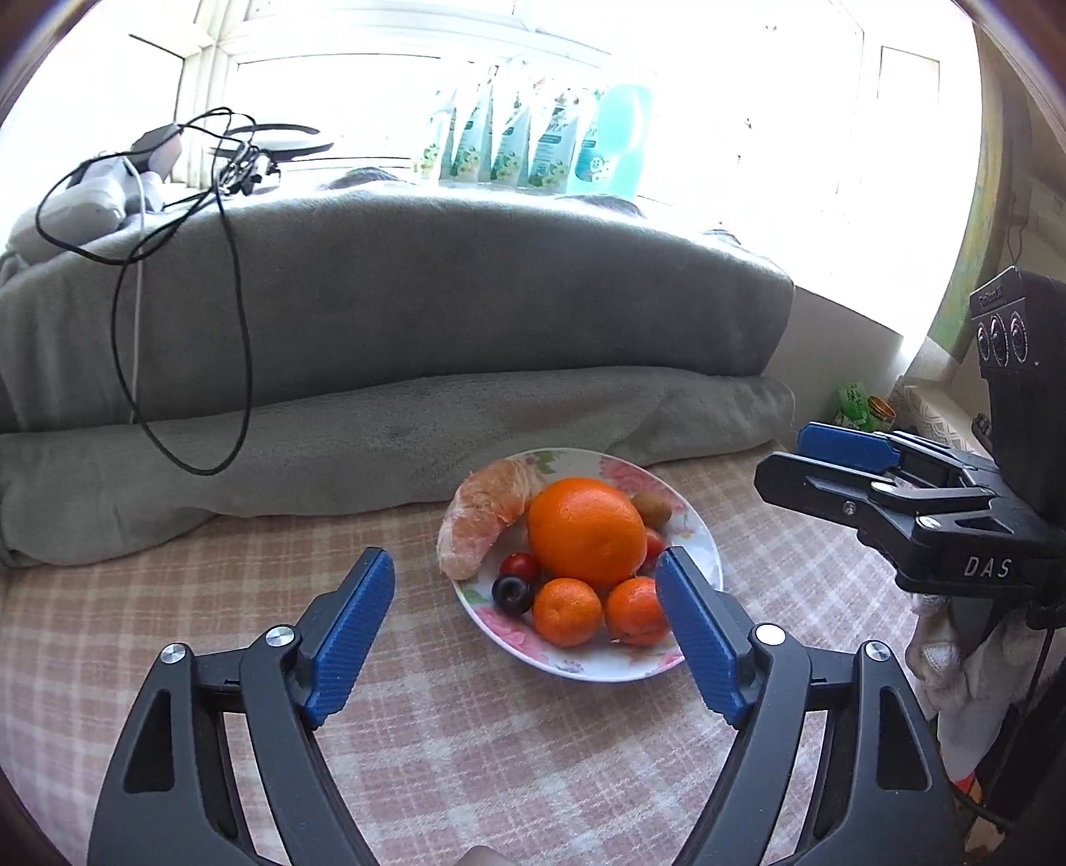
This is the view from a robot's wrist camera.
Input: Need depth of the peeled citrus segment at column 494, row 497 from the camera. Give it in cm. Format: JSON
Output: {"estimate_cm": 23.4}
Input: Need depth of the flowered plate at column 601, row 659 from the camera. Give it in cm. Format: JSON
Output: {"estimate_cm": 19.3}
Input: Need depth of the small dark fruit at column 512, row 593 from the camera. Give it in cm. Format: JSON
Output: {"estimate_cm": 21.1}
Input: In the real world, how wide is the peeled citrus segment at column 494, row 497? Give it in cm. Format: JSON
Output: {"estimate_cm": 3.5}
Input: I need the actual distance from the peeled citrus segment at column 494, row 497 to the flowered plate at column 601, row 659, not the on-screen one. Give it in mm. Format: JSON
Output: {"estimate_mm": 110}
